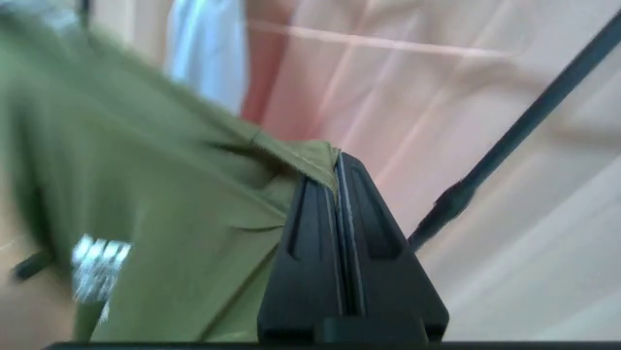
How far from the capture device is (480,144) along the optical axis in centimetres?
54.9

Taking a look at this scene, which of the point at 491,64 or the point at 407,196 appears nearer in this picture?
the point at 491,64

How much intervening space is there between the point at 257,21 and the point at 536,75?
486 millimetres

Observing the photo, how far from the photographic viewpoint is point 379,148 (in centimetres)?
63.2

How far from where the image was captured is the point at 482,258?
642mm

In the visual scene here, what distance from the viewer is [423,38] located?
507mm

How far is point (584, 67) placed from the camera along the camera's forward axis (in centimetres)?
28.1

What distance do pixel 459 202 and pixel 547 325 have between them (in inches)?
19.72

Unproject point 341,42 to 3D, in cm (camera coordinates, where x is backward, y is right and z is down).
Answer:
(-56.1, 5.6, -23.8)

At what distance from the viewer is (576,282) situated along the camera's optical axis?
1.944 feet

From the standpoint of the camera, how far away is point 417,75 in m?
0.538

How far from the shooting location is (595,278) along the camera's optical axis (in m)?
0.575

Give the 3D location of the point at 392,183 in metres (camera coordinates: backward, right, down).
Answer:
(-0.657, 0.173, 0.015)

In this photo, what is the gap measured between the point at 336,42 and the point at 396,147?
22.6cm

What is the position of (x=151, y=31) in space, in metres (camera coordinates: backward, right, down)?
(-0.680, -0.343, -0.314)

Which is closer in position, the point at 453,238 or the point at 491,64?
the point at 491,64

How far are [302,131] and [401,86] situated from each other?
0.756ft

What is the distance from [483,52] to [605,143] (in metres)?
0.231

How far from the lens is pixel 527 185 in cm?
54.4

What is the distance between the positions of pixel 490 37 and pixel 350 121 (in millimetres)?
267
